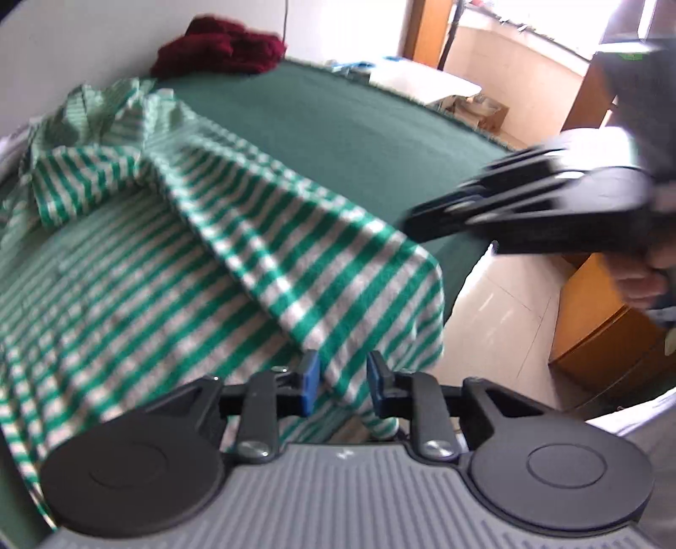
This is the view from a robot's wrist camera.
**What's the spatial distance between the spot at x=536, y=70 and the spot at x=527, y=174? In inches, please. A rough figure will do.**
Around 100in

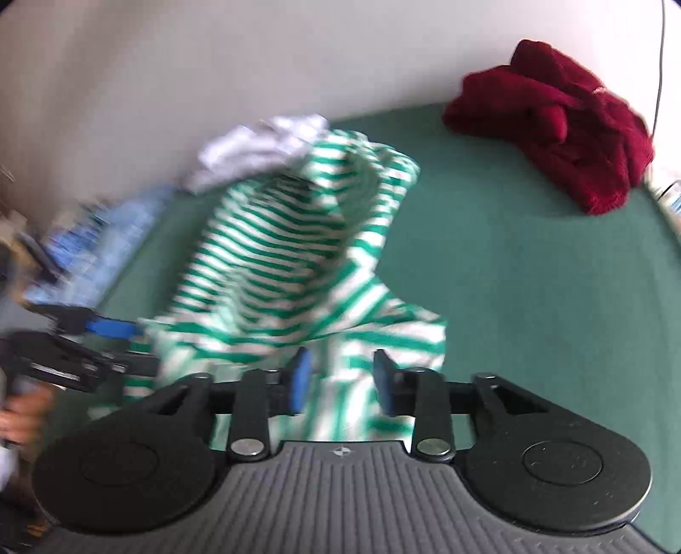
**What's the spatial distance between the spot at x=530, y=253 and the spot at x=250, y=320? In inches, please. A rough figure will do.**
Around 9in

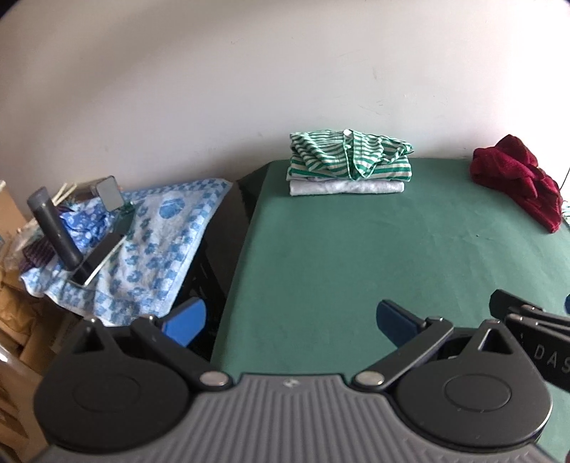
**What's the spatial distance between the spot at x=241, y=23 and the spot at x=220, y=62? In inches, please. A rough figure will do.**
Around 5in

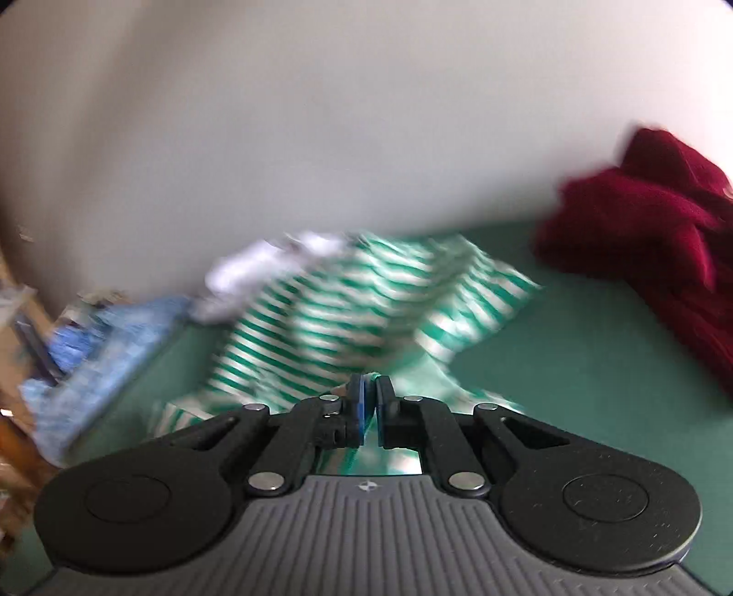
**What's the spatial distance between the spot at x=352, y=571 and the spot at x=185, y=286? In inches, please. A rough figure will do.**
Around 26in

